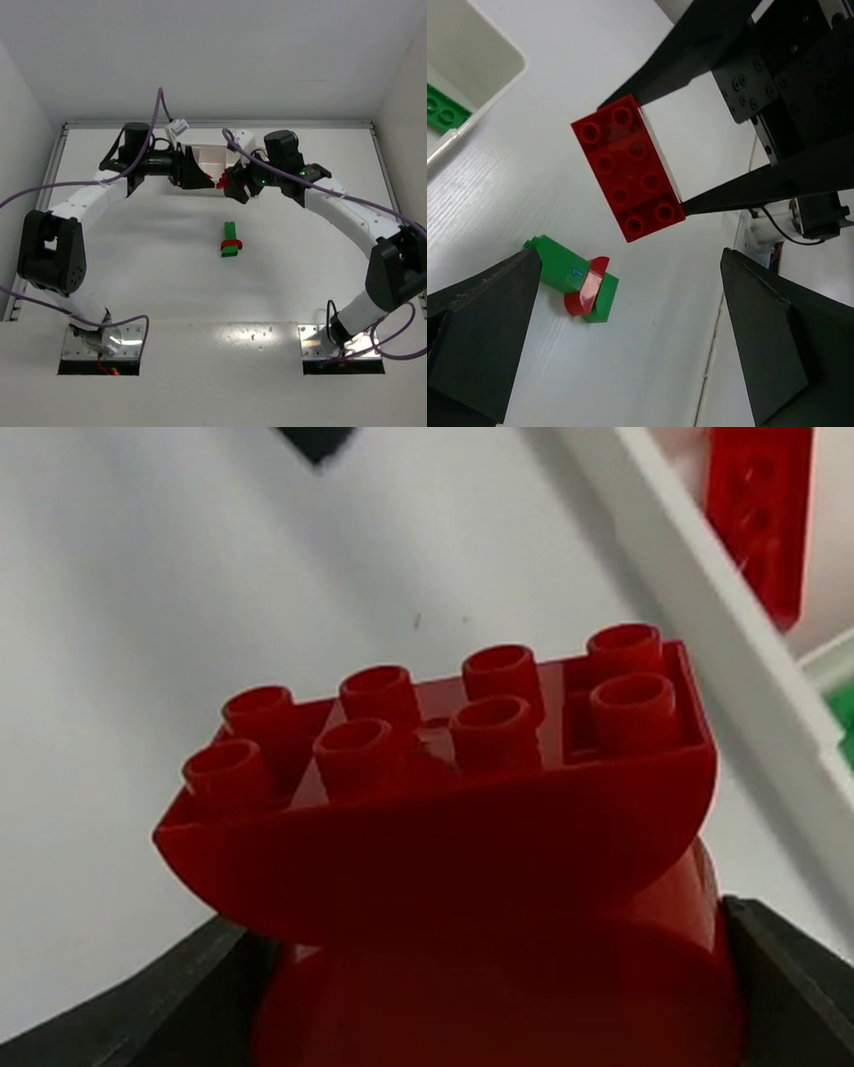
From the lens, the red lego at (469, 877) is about 4.6 inches away.
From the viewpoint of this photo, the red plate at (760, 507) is 12.6 inches away.
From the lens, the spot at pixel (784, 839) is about 12.8 inches away.
